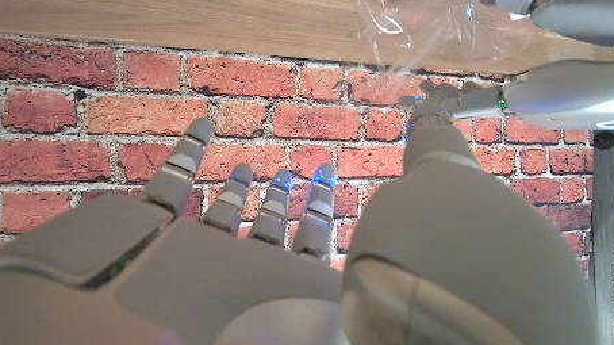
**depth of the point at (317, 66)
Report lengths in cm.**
57 cm

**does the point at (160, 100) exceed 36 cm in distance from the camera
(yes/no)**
Yes

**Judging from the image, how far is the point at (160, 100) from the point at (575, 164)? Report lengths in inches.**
40 in

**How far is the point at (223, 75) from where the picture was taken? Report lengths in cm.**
51 cm

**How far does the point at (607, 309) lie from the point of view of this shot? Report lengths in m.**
1.69 m

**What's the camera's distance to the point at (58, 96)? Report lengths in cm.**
43 cm

